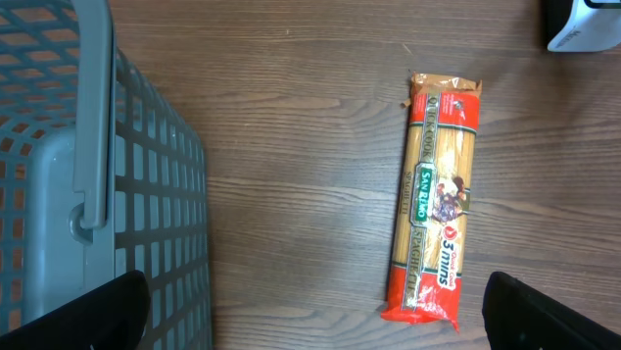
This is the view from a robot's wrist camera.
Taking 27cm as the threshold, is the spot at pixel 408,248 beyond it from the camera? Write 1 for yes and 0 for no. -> 1
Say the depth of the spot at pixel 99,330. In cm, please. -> The spot at pixel 99,330 sits about 7.4cm away.
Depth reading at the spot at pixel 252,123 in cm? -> Roughly 44.9cm.
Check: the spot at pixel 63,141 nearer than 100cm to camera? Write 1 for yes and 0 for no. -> 1
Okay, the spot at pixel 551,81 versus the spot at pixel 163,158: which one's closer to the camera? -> Looks like the spot at pixel 163,158.
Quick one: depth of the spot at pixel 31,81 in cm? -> Roughly 32.6cm from the viewpoint.
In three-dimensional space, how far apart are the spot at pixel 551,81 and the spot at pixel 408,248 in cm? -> The distance is about 30.7cm.
